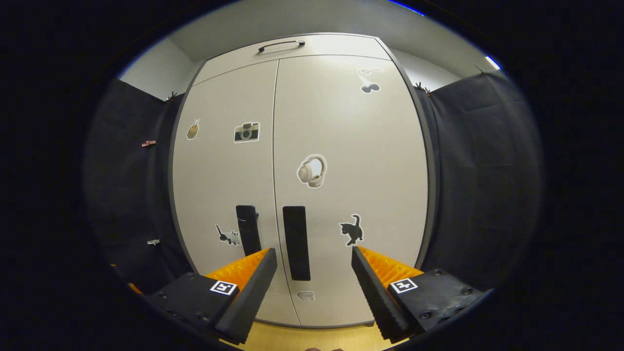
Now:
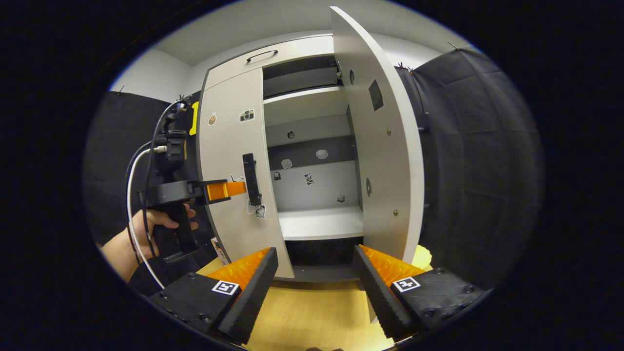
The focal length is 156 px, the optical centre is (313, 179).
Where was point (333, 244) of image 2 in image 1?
hidden
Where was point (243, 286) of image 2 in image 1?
on the gripper
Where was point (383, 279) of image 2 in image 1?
on the gripper
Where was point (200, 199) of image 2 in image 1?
moved
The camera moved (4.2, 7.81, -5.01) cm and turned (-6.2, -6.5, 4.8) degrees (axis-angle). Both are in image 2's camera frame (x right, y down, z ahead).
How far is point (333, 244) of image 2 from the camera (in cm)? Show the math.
Same point in image 1: hidden, so can't triangulate
Estimated depth ≈ 63.2 cm
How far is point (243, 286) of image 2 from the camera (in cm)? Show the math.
Same point in image 1: it moves with the camera, so can't triangulate
Estimated depth ≈ 7.2 cm
